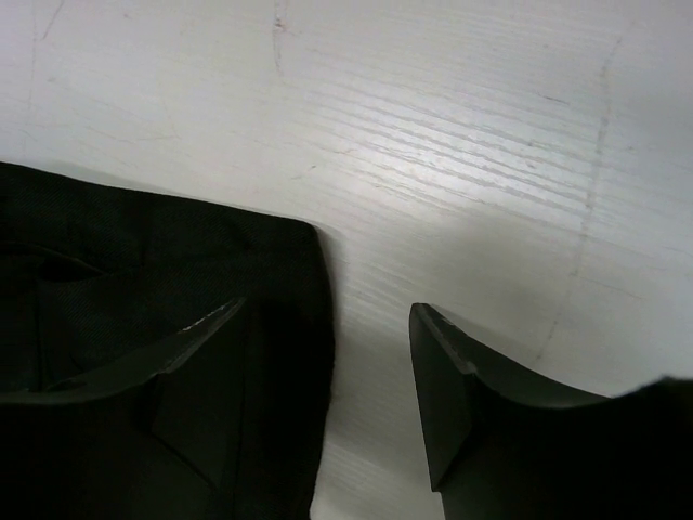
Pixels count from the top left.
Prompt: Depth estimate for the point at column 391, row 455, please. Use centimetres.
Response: 16.0

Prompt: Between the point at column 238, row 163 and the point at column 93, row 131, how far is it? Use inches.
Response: 3.0

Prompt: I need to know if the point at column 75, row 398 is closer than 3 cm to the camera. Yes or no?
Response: no

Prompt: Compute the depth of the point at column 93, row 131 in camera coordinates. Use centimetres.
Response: 18.9

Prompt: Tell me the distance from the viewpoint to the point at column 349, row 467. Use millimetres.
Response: 166

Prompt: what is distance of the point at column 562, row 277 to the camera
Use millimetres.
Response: 136

